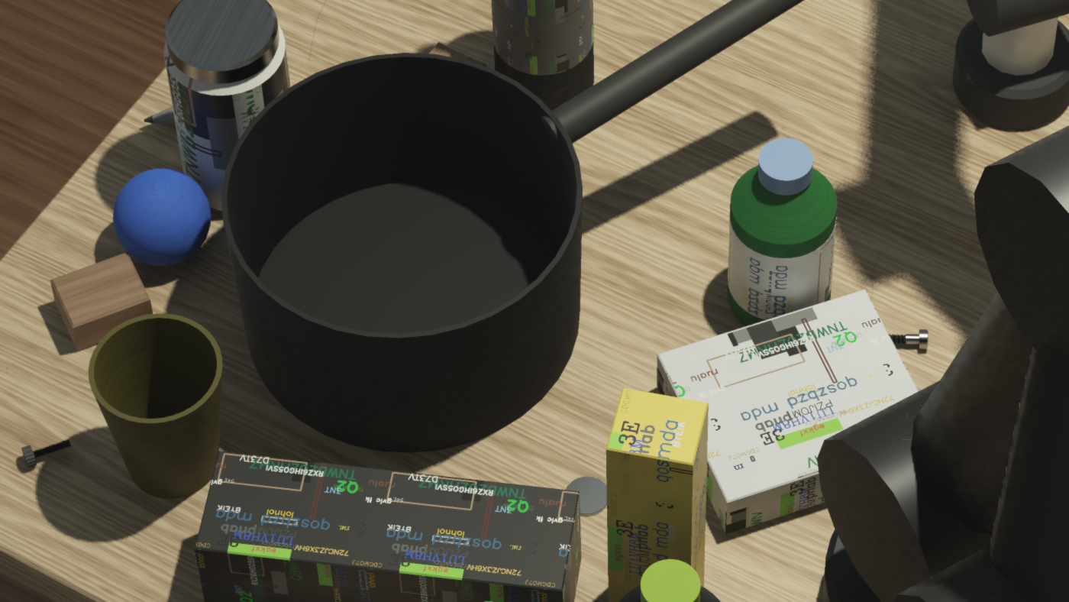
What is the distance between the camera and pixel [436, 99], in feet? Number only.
6.7
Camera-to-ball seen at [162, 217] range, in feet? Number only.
6.7
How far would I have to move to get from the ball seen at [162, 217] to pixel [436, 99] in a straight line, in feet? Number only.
0.6
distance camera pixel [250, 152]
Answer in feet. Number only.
6.6
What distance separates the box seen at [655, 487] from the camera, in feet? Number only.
5.9
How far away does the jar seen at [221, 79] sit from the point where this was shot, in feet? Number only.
6.6
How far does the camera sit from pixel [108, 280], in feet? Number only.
6.7
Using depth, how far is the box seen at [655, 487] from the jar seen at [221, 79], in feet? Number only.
1.2
